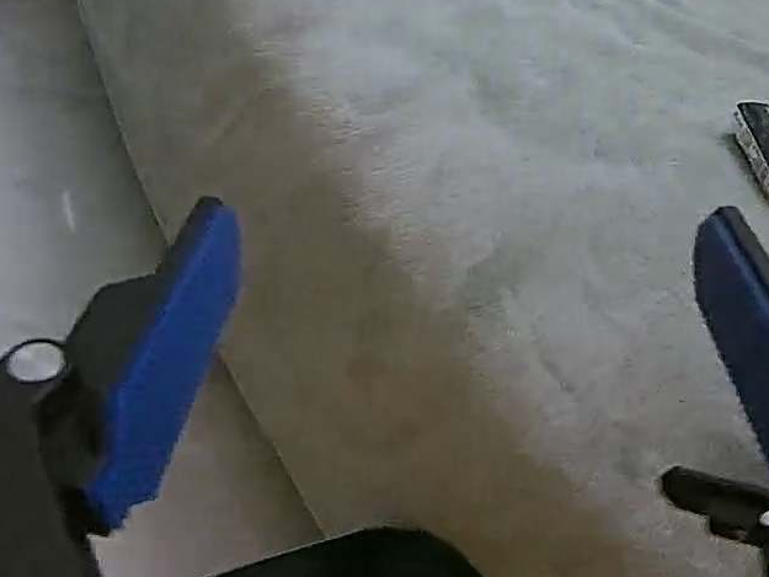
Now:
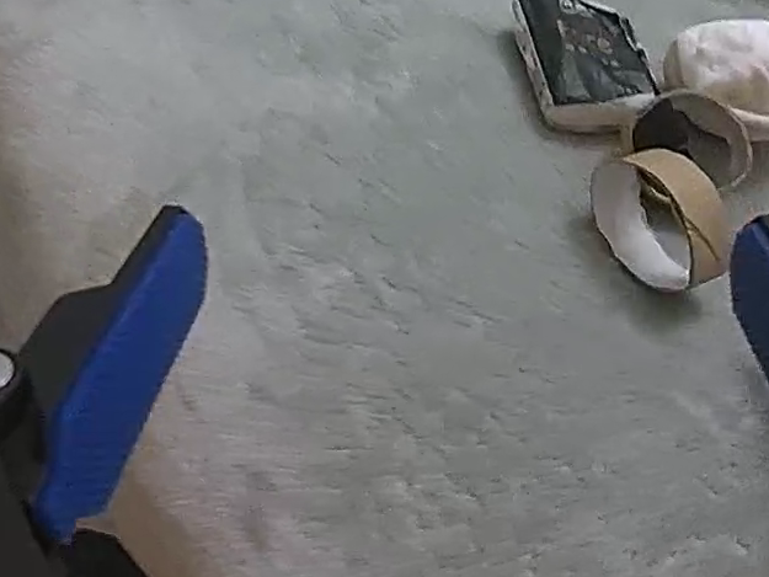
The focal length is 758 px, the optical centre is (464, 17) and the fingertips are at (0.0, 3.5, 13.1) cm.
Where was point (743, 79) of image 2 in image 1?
out of view
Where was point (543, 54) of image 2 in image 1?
[764, 148]
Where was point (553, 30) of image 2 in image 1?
[768, 131]
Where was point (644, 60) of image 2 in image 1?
out of view
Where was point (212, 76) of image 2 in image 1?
[538, 164]
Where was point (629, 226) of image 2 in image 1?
out of view
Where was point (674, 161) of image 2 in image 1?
out of view
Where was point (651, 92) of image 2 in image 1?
out of view
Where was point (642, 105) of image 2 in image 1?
out of view
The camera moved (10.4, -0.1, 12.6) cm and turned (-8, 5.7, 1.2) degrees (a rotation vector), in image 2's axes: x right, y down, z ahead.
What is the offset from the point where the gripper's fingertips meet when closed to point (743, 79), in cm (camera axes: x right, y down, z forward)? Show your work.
Match in image 1: out of view, so can't triangulate
Depth by eye ~ 30.2 cm
Right of the camera ~ 11.7 cm
Down from the camera ~ 2.6 cm
Offset = (right, down, depth) - fingertips = (11.7, 2.6, 30.2) - (0.0, 3.5, 13.1) = (11.7, -0.9, 17.1) cm
Between the fingers? no
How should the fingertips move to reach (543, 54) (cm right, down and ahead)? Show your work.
Match in image 1: (764, 148)
Lens distortion: too large to triangulate
Depth by eye ~ 32.1 cm
Right of the camera = (x - centre x) * depth / focal length = (543 - 464) * 32.1 / 758 = 3.3 cm
Down from the camera = (y - centre y) * depth / focal length = (54 - 17) * 32.1 / 758 = 1.6 cm
Offset = (right, down, depth) - fingertips = (3.3, 1.6, 32.1) - (0.0, 3.5, 13.1) = (3.3, -1.9, 19.0) cm
Between the fingers? no
